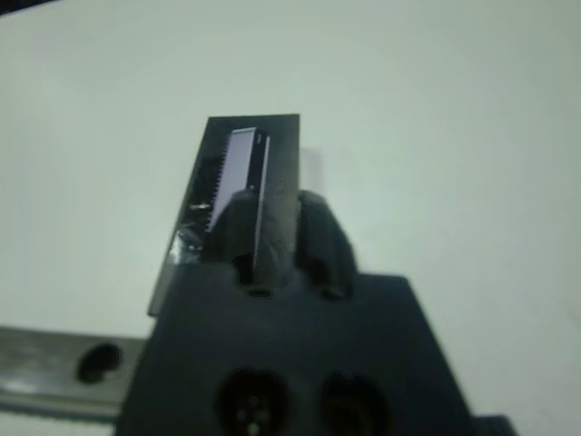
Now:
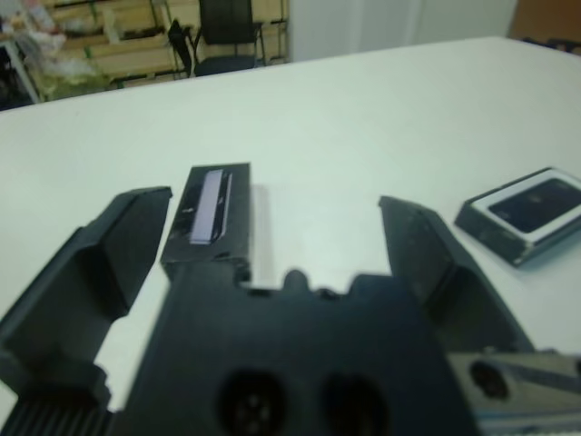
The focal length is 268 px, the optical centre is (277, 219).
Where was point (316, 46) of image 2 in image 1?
out of view
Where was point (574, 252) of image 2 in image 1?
out of view
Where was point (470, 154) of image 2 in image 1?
out of view
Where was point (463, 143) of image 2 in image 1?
out of view
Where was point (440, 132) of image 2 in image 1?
out of view
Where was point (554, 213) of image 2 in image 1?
out of view
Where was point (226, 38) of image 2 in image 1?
out of view
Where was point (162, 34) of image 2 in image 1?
out of view
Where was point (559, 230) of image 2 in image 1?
out of view
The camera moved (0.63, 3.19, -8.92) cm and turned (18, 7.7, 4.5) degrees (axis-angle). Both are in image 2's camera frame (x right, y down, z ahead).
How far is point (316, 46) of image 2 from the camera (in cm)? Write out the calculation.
Same point in image 1: out of view, so can't triangulate
Estimated depth ≈ 229.3 cm
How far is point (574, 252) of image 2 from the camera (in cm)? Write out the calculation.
Same point in image 1: out of view, so can't triangulate
Estimated depth ≈ 18.3 cm
